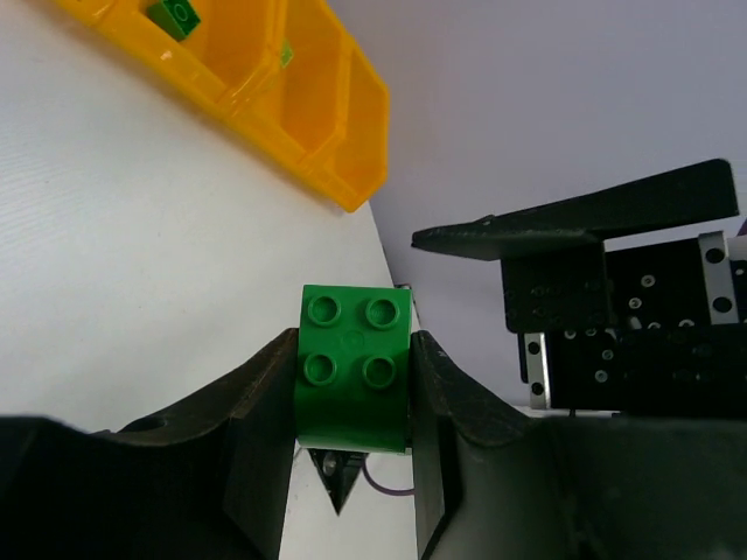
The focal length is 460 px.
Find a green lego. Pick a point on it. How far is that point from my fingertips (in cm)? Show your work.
Where the fingertips would meet: at (352, 338), depth ≈ 14.9 cm
Green lego: at (354, 337), depth ≈ 12.9 cm
Forward = object depth - fingertip depth = 12.9 - 14.9 = -2.0 cm
Right of the fingertips ≈ 0.1 cm
Down from the fingertips ≈ -0.3 cm
Distance = √(forward² + right² + down²) = √((-2.0)² + 0.1² + (-0.3)²) = 2.0 cm
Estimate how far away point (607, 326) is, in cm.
19.8
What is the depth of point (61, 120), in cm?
31.1
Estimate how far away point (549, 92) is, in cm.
61.0
